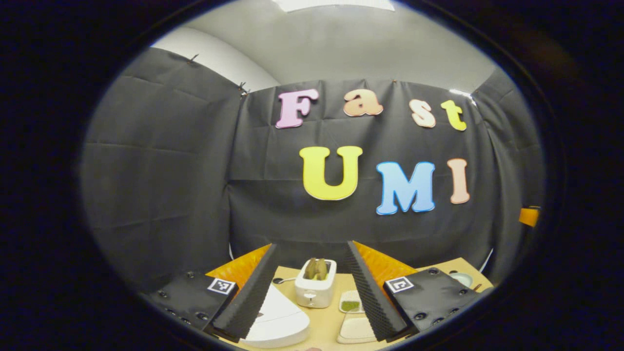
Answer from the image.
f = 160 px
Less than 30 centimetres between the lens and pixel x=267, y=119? No.
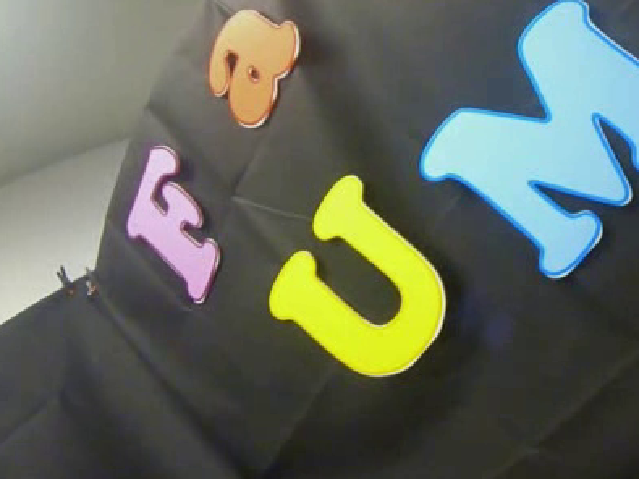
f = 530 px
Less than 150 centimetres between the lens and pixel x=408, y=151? Yes.
